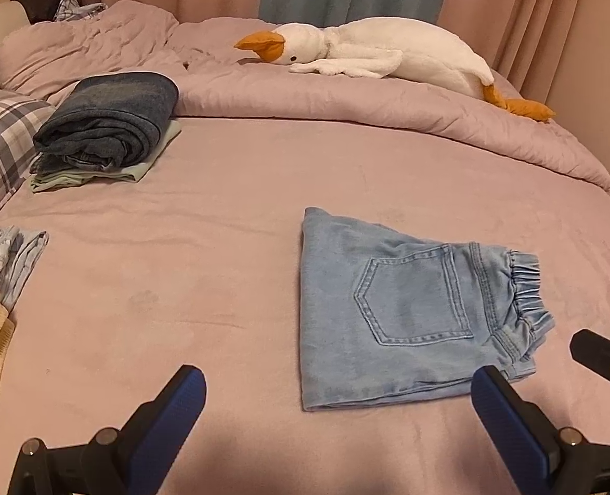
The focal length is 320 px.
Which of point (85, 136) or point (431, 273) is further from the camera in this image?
point (85, 136)

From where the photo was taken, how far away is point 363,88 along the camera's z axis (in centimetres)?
59.3

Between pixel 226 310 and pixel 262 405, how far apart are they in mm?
93

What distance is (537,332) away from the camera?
21.0 centimetres

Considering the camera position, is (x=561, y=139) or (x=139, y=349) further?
(x=561, y=139)

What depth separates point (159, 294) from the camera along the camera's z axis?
0.930 ft

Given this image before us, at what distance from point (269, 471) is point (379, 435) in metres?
0.088

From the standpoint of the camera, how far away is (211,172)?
0.439 meters

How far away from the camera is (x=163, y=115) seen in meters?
0.447

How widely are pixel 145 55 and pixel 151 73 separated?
16.81 inches

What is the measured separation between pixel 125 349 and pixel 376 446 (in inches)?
8.83

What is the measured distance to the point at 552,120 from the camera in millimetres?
772

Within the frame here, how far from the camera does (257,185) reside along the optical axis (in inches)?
16.57

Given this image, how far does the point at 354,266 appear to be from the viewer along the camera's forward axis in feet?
0.988

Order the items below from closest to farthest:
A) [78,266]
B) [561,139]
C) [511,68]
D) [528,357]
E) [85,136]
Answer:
[528,357], [78,266], [85,136], [561,139], [511,68]

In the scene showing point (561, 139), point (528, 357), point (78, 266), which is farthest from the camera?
point (561, 139)

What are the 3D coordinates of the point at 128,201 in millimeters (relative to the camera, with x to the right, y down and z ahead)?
(-239, -66, 380)

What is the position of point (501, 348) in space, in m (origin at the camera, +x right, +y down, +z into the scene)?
(0.174, 0.088, 0.234)

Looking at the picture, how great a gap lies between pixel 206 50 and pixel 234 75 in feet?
1.119

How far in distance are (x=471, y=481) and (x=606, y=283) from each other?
43.5 centimetres

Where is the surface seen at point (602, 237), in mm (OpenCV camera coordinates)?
(614, -43, 449)

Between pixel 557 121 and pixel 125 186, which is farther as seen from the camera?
pixel 557 121

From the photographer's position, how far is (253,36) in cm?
64.8
